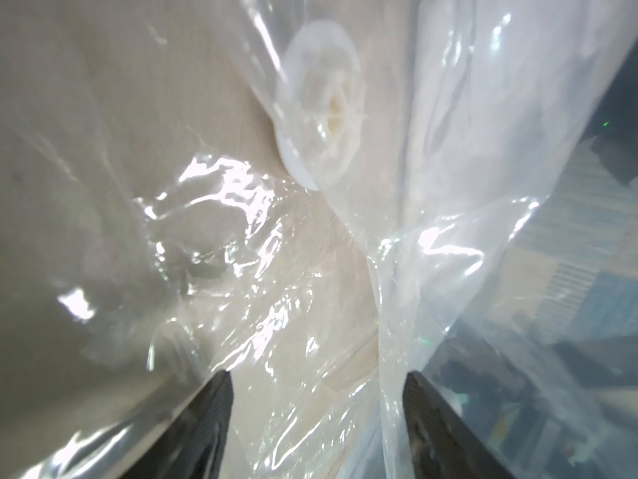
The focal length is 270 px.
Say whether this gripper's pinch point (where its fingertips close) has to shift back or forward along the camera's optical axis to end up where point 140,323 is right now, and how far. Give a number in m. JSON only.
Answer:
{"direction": "back", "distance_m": 0.022}

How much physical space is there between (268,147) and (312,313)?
0.09 metres

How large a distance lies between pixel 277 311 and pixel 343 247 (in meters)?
0.05

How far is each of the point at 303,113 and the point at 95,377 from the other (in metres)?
0.09

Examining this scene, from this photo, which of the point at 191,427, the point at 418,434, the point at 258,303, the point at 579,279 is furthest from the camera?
the point at 579,279

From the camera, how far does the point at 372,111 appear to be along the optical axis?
0.405 ft

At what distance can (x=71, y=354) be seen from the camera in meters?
0.06

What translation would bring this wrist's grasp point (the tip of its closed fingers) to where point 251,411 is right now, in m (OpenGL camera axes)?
(-0.033, -0.026, -0.030)

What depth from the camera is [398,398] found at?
0.33m

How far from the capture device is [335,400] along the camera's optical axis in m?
0.20

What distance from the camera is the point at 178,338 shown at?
85 mm

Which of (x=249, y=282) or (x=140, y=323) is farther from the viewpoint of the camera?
(x=249, y=282)

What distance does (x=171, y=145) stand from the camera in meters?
0.07

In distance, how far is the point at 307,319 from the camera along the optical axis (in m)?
0.14

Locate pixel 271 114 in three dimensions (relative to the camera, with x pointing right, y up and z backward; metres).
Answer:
(-0.015, 0.038, -0.086)

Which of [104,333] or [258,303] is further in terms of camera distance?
[258,303]

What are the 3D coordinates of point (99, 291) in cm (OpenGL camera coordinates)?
(-5.2, -1.1, -6.4)

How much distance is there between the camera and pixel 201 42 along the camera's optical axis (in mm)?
65

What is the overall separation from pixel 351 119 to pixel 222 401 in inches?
4.21

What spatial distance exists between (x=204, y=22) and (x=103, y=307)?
0.07 meters

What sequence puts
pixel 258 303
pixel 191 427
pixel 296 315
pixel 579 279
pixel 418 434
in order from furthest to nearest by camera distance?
1. pixel 579 279
2. pixel 296 315
3. pixel 258 303
4. pixel 418 434
5. pixel 191 427

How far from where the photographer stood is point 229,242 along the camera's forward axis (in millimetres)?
89

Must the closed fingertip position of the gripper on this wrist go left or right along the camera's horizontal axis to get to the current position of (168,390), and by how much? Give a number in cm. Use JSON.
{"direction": "left", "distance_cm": 5.0}

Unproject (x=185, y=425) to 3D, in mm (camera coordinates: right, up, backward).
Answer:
(-32, -42, -65)

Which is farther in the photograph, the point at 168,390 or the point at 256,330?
the point at 256,330

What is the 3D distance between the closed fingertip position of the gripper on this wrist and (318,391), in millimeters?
93

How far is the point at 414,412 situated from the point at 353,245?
8.7 cm
